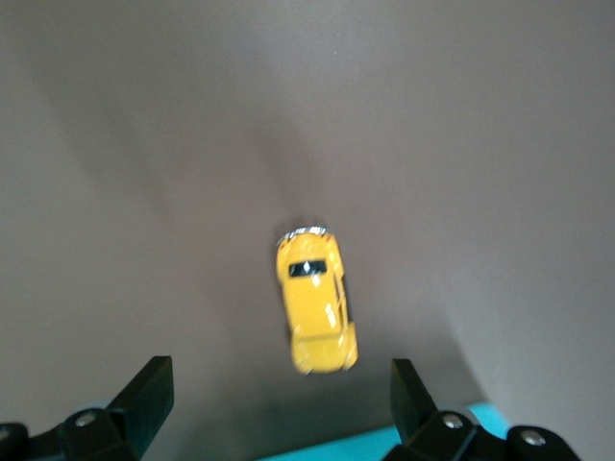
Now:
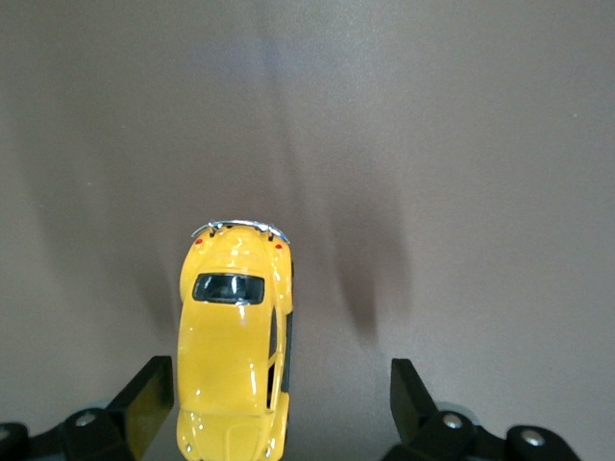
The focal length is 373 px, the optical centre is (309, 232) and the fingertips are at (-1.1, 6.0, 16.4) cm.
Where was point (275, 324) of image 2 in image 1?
[336, 283]
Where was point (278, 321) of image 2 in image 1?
[337, 281]
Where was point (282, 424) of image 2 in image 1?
[354, 340]
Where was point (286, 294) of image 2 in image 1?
[339, 264]
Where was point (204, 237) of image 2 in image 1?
[284, 243]
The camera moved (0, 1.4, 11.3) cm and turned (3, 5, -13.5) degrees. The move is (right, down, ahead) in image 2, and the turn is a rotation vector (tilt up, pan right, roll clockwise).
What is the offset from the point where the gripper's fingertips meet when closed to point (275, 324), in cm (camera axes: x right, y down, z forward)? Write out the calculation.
In image 1: (336, 283)
Lens distortion: small, but the parallax is too slight for a reliable depth
Estimated depth ≈ 14.5 cm
Right of the camera = (x - centre x) × depth / focal length = (275 - 309) × 14.5 / 373 = -1.3 cm
Down from the camera = (y - centre y) × depth / focal length = (324 - 232) × 14.5 / 373 = 3.6 cm
Offset = (right, down, depth) - fingertips = (-1.3, 3.6, 14.5) - (-1.1, 6.0, 16.4) = (-0.2, -2.4, -1.9) cm
Is that point where the fingertips would close? no
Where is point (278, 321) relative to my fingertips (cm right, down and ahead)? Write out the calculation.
In image 1: (337, 281)
Lens distortion: small
Without the rotation = (337, 281) rotated by (-3, -5, 13.5) degrees = (290, 302)
Disparity in y = 302 - 321 = -19 px
Pixels from centre = 302 - 232 = 70 px
Depth = (focal length × move down - pixels from centre × move ahead) / disparity = (373 × 1.4 - 70 × 11.3) / (-19) = (522.2 - 791) / (-19) = -268.8 / (-19) = 14.1 cm
Right of the camera = (x - centre x) × depth / focal length = (278 - 309) × 14.1 / 373 = -1.2 cm
Down from the camera = (y - centre y) × depth / focal length = (321 - 232) × 14.1 / 373 = 3.4 cm
Offset = (right, down, depth) - fingertips = (-1.2, 3.4, 14.1) - (-1.1, 6.0, 16.4) = (-0.1, -2.6, -2.3) cm
Is that point where the fingertips would close? no
